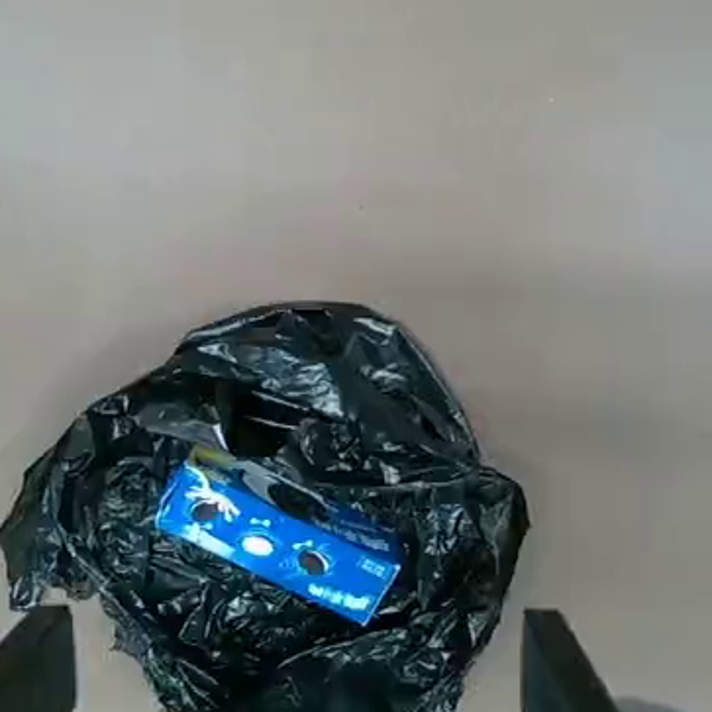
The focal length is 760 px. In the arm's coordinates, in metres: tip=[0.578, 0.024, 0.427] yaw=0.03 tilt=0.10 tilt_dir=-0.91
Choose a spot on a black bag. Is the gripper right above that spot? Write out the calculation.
Black bag: at (320, 393)
Going straight down, the gripper lands at: (307, 339)
Error right in the picture ~ 0.009 m
Error up in the picture ~ -0.031 m
Picture right, in the arm's axes = (cos(yaw), sin(yaw)) = (cos(0.03), sin(0.03)) = (1.000, 0.030)
Picture up, in the arm's axes = (-sin(yaw), cos(yaw)) = (-0.030, 1.000)
Move = error right * picture right + error up * picture up = 0.009 * (1.000, 0.030) + (-0.031) * (-0.030, 1.000) = (0.010, -0.031) m
Goal = tip + move = (0.578, 0.024) + (0.010, -0.031) = (0.588, -0.007) m
Length of the move = sqrt(0.010**2 + (-0.031)**2) = 0.033 m
Lined up (within 0.02 m)? 0.033 >= 0.02, so no
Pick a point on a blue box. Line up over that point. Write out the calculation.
Blue box: at (332, 558)
Going straight down, the gripper lands at: (307, 339)
Error right in the picture ~ 0.016 m
Error up in the picture ~ -0.164 m
Picture right, in the arm's axes = (cos(yaw), sin(yaw)) = (cos(0.03), sin(0.03)) = (1.000, 0.030)
Picture up, in the arm's axes = (-sin(yaw), cos(yaw)) = (-0.030, 1.000)
Move = error right * picture right + error up * picture up = 0.016 * (1.000, 0.030) + (-0.164) * (-0.030, 1.000) = (0.021, -0.164) m
Goal = tip + move = (0.578, 0.024) + (0.021, -0.164) = (0.599, -0.140) m
Length of the move = sqrt(0.021**2 + (-0.164)**2) = 0.165 m
Lined up before the move (within 0.02 m)? 0.165 >= 0.02, so no
